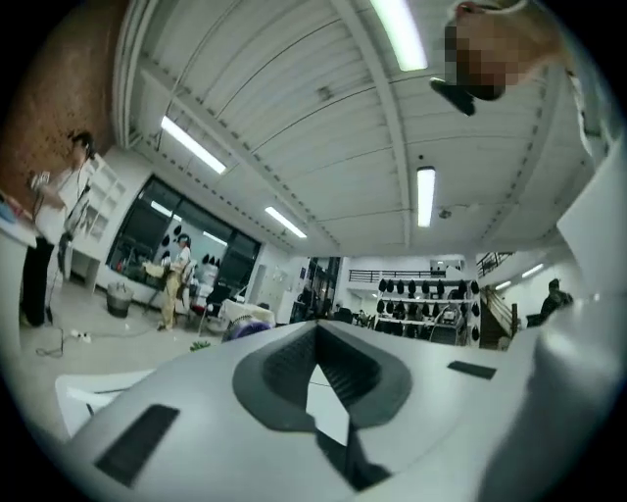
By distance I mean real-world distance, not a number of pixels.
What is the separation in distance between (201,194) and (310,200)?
272.8 cm

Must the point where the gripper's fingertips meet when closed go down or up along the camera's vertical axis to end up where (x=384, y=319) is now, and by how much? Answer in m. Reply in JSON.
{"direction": "down", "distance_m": 1.307}

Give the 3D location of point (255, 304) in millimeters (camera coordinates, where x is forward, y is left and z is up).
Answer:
(3672, 1579, -1426)

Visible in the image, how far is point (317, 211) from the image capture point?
3176 millimetres

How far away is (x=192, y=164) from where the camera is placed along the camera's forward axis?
2.35m

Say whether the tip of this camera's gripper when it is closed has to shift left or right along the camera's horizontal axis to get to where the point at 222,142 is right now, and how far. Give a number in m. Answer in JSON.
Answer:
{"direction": "left", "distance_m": 1.326}

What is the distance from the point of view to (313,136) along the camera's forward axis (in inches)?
64.57

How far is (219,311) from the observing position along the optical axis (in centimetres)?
246.5

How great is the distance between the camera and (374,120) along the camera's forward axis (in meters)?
1.25

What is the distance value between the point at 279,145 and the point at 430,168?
197.9 cm

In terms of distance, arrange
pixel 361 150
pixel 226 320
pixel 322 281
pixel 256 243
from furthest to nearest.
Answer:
pixel 322 281 → pixel 256 243 → pixel 226 320 → pixel 361 150

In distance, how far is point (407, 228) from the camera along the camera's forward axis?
2.74 m

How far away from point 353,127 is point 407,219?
1831 millimetres

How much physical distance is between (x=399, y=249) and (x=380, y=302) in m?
1.79

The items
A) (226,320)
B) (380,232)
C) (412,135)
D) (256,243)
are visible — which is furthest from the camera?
(256,243)

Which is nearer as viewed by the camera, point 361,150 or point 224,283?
point 361,150

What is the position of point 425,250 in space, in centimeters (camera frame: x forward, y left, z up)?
(343.6, -297.5, 1.3)

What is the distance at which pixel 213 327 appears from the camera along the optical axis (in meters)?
2.48

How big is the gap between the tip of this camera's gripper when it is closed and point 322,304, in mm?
6212

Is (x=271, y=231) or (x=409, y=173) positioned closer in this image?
(x=409, y=173)

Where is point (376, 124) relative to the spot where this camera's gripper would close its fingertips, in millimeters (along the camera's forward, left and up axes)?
(1180, -688, 1479)

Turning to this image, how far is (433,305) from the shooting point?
237.1 centimetres

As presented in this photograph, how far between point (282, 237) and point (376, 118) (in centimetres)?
428.0

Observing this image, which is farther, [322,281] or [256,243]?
[322,281]

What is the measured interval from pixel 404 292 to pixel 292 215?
3081 millimetres

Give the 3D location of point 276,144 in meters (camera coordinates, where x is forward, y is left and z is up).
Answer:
(1.837, 0.544, 1.535)

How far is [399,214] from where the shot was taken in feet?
8.44
